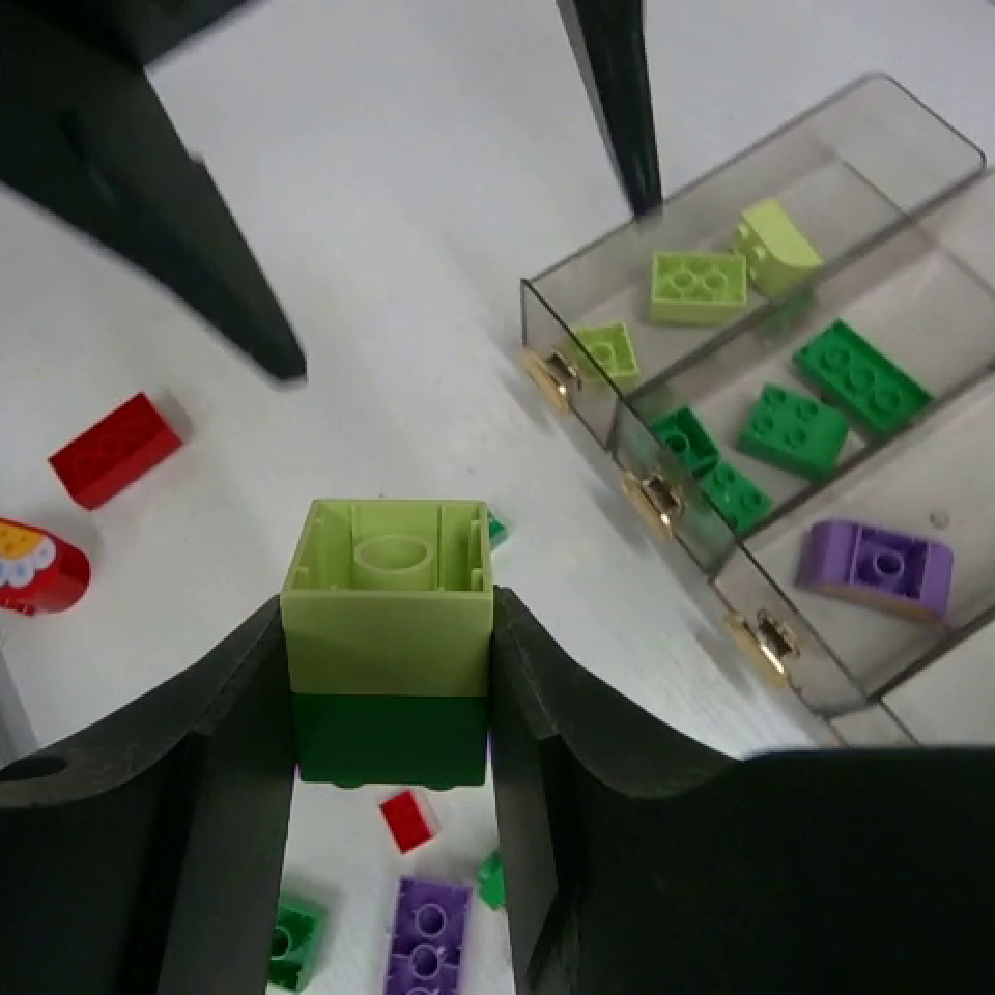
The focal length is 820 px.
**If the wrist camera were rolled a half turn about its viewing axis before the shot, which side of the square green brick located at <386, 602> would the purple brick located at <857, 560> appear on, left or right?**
Left

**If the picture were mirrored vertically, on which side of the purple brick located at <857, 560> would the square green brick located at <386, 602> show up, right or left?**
Left

